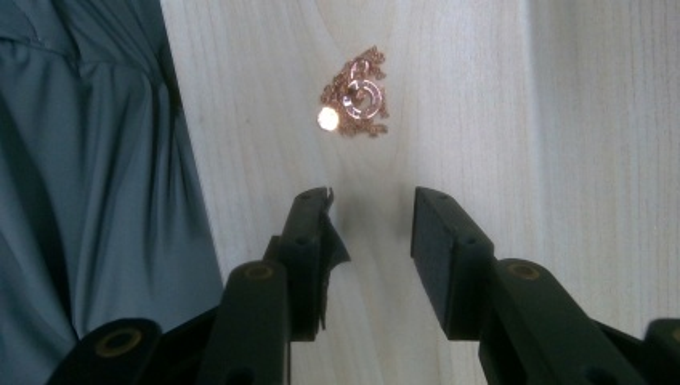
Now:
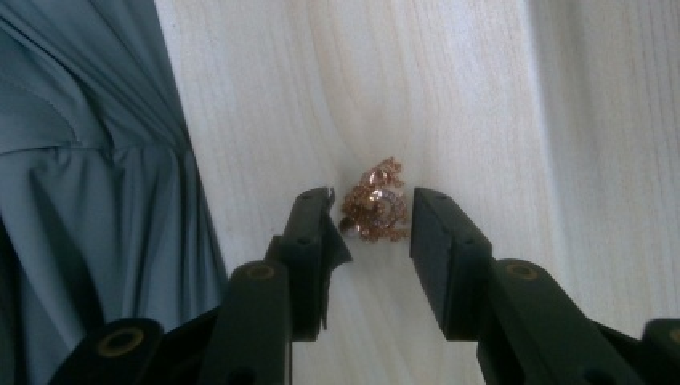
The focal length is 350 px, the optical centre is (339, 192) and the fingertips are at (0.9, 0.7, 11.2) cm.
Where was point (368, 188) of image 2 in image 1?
[349, 80]
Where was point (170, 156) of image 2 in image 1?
[144, 82]
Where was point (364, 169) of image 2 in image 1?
[347, 59]
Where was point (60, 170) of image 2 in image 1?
[18, 68]
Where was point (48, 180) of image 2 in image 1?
[4, 76]
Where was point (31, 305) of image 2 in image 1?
out of view
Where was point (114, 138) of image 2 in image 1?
[81, 48]
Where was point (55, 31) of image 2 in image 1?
out of view
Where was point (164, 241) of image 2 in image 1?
[132, 168]
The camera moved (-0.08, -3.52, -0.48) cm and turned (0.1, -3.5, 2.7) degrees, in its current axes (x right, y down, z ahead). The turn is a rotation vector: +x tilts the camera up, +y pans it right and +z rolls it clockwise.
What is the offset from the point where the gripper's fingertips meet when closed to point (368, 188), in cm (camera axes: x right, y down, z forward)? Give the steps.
In image 1: (349, 80)
Lens distortion: small
With the camera's turn undone = (349, 80) rotated by (-0.1, 3.5, -2.7) degrees = (365, 79)
Shift in y = 79 − 188 = -109 px
Pixels from centre = 79 − 192 = -113 px
Depth = (focal length × move down − pixels from centre × move ahead) / shift = (350 × (-3.52) − (-113) × (-0.48)) / (-109) = (-1232 − 54.24) / (-109) = -1286.24 / (-109) = 11.8 cm
Right of the camera = (x − centre x) × depth / focal length = (368 − 339) × 11.8 / 350 = 1.0 cm
Down from the camera = (y − centre y) × depth / focal length = (188 − 192) × 11.8 / 350 = -0.1 cm
Offset = (right, down, depth) − fingertips = (1.0, -0.1, 11.8) − (0.9, 0.7, 11.2) = (0.1, -0.8, 0.6) cm
Is that point where the fingertips would close? maybe
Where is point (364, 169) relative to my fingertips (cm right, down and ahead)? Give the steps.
In image 1: (347, 59)
Lens distortion: small
With the camera's turn undone = (347, 59) rotated by (-0.1, 3.5, -2.7) degrees = (362, 59)
Shift in y = 59 − 169 = -110 px
Pixels from centre = 59 − 192 = -133 px
Depth = (focal length × move down − pixels from centre × move ahead) / shift = (350 × (-3.52) − (-133) × (-0.48)) / (-110) = (-1232 − 63.84) / (-110) = -1295.84 / (-110) = 11.8 cm
Right of the camera = (x − centre x) × depth / focal length = (364 − 339) × 11.8 / 350 = 0.8 cm
Down from the camera = (y − centre y) × depth / focal length = (169 − 192) × 11.8 / 350 = -0.8 cm
Offset = (right, down, depth) − fingertips = (0.8, -0.8, 11.8) − (0.9, 0.7, 11.2) = (-0.1, -1.5, 0.6) cm
Is that point where the fingertips would close? maybe
